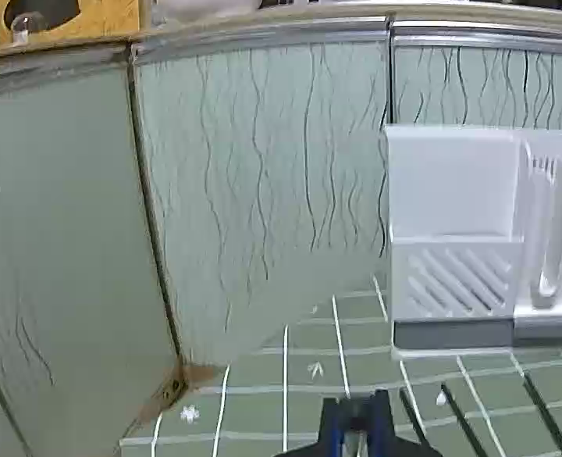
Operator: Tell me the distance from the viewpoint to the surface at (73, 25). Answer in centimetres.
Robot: About 97.9 cm from the camera.
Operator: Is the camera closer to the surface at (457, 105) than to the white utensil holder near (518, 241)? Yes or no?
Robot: no
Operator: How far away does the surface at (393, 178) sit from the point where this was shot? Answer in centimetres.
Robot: The surface at (393, 178) sits about 35.6 cm away.
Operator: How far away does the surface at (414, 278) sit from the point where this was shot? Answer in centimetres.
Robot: Depth: 35.4 cm.
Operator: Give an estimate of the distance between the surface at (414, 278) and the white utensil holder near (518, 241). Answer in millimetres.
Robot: It's about 86 mm.
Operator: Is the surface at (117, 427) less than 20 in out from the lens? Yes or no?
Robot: no
